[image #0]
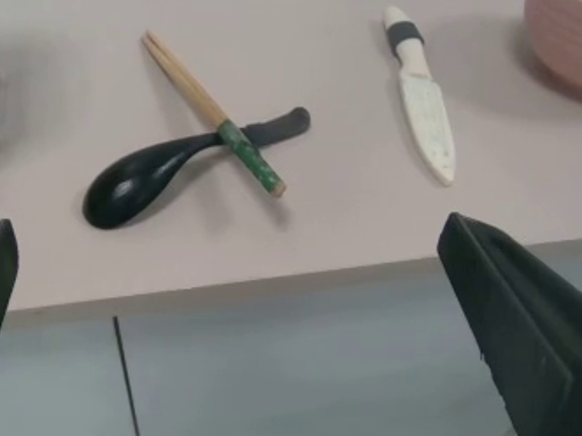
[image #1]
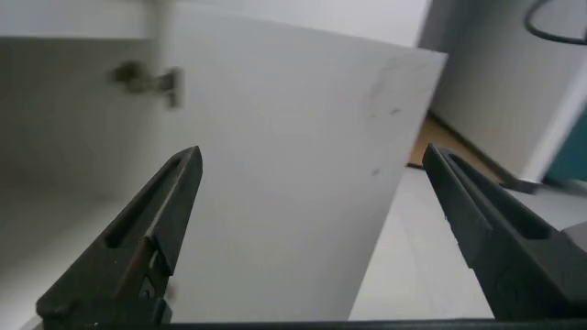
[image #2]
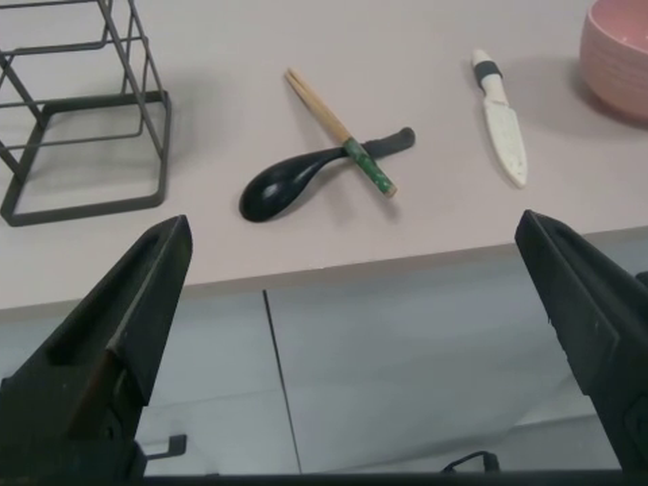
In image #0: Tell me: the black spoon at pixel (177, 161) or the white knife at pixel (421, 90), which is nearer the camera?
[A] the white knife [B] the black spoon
[B] the black spoon
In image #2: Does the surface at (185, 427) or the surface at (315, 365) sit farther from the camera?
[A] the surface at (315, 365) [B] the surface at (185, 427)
[B] the surface at (185, 427)
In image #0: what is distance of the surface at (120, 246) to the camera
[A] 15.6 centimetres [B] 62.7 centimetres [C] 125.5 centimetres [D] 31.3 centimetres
[D] 31.3 centimetres
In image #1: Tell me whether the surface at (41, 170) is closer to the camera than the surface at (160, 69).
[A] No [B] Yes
[A] No
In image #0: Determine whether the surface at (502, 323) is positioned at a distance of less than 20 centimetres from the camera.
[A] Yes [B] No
[A] Yes
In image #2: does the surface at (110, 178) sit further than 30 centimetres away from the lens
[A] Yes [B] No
[A] Yes
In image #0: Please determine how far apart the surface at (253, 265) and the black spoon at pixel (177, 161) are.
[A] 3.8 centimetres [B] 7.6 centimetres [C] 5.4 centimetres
[B] 7.6 centimetres
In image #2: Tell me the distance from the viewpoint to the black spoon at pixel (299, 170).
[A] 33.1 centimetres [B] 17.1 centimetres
[A] 33.1 centimetres
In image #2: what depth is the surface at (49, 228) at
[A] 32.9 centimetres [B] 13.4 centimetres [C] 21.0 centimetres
[A] 32.9 centimetres
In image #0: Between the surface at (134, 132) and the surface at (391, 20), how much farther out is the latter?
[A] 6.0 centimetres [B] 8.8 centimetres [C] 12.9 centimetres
[C] 12.9 centimetres
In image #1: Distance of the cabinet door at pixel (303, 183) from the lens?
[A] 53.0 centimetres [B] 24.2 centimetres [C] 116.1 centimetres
[A] 53.0 centimetres
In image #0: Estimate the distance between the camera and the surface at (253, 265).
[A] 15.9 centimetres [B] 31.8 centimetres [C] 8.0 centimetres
[B] 31.8 centimetres
